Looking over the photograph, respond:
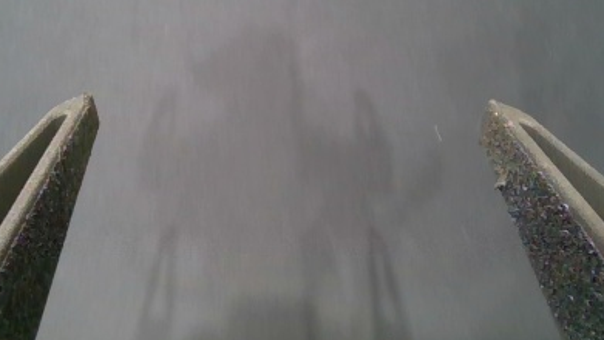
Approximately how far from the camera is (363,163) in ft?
0.885

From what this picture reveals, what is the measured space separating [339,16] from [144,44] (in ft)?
0.373

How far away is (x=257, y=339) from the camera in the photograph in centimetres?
24.7

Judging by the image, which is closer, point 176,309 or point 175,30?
point 176,309

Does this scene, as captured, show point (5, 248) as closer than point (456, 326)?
Yes

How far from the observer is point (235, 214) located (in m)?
0.259

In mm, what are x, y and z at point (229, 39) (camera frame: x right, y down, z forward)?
(-42, -75, 280)

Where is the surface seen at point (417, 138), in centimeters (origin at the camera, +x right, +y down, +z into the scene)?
(6.1, -1.7, 27.5)

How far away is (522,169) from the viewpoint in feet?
0.363

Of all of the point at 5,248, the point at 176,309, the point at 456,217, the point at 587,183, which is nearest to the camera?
the point at 5,248

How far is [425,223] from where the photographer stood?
0.265m

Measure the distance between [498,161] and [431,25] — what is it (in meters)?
0.189

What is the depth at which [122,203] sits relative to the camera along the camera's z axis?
0.255 metres

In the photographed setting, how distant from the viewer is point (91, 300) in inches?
9.60

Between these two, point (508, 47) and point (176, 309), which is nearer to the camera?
point (176, 309)

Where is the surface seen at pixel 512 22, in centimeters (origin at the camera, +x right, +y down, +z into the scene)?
(11.9, -8.5, 29.5)

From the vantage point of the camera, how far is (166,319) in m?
0.245

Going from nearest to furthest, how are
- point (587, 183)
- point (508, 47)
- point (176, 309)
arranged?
point (587, 183) → point (176, 309) → point (508, 47)

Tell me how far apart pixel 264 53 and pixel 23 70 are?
0.453 ft

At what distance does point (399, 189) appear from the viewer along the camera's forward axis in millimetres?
268

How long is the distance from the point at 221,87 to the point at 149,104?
4.1 centimetres

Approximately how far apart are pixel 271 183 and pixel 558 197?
177 mm

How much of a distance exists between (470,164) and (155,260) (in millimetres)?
170
